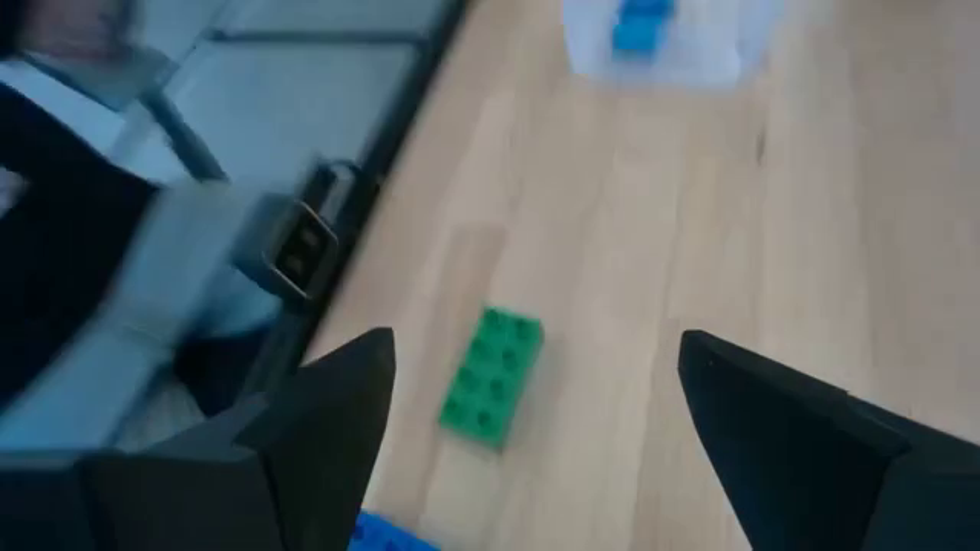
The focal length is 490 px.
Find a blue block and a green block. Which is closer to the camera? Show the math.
Blue block: pixel (383, 530), depth ≈ 20.8 cm
Green block: pixel (506, 345), depth ≈ 23.9 cm
Depths: 20.8 < 23.9
Closer to the camera: blue block
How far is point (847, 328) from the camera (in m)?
0.232
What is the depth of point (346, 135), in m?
0.370
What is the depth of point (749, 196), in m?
0.278
